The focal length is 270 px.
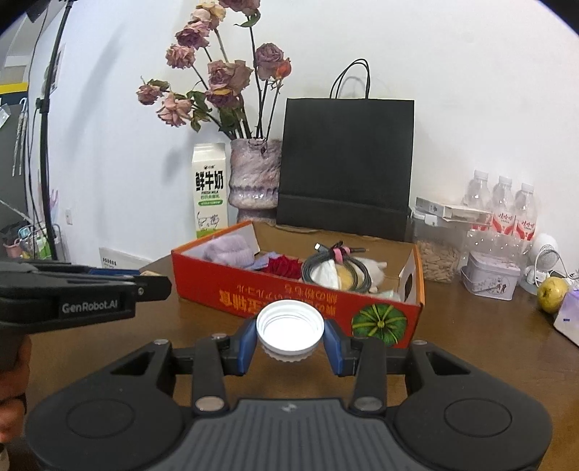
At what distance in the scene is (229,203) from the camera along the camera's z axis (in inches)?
22.02

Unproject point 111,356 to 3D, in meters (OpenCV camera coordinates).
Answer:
(-0.201, 0.106, 0.240)

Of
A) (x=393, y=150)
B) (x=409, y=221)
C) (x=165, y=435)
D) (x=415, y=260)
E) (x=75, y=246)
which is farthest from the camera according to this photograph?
(x=75, y=246)

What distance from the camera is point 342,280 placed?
0.335 m

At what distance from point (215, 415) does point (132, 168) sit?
100.0 centimetres

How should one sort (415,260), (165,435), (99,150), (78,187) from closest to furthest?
1. (165,435)
2. (415,260)
3. (99,150)
4. (78,187)

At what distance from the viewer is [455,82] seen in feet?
1.303

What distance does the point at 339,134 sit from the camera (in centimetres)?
44.3

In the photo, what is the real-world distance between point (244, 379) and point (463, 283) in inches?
17.28

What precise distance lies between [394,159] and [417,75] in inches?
9.54

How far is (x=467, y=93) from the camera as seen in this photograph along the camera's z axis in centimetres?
39.5

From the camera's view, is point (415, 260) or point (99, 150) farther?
point (99, 150)

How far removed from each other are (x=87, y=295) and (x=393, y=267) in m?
0.450

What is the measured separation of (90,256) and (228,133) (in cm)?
109.7

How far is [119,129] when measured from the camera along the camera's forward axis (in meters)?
0.775

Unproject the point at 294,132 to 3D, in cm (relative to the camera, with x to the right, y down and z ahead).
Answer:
(0.7, -24.7, 47.5)

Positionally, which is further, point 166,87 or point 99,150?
point 99,150

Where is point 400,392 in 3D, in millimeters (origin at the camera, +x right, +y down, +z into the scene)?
(104, 124, 219)

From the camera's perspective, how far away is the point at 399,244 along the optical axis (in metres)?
0.436

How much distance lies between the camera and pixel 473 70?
14.41 inches

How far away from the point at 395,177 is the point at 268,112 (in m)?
0.356

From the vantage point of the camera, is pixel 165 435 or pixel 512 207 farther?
pixel 512 207

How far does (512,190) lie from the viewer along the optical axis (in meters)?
0.415
